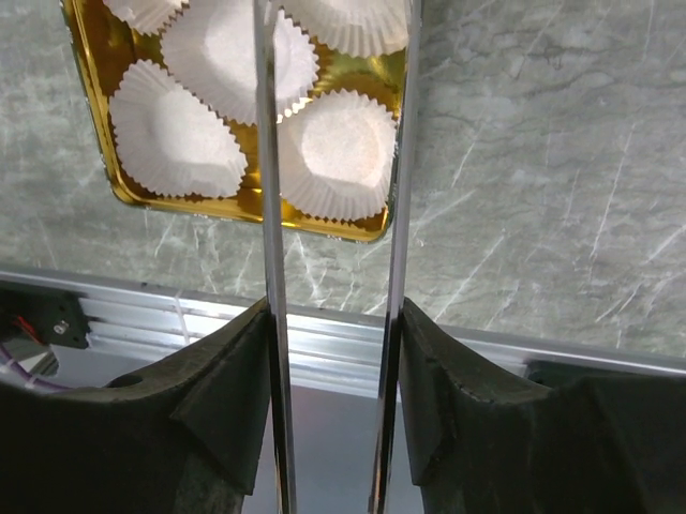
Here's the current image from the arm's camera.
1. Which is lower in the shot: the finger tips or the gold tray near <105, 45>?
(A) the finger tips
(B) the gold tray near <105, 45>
A
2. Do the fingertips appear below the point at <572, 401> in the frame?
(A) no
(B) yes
A
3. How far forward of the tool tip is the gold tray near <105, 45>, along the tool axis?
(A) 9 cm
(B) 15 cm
B
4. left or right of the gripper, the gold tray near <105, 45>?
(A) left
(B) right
A
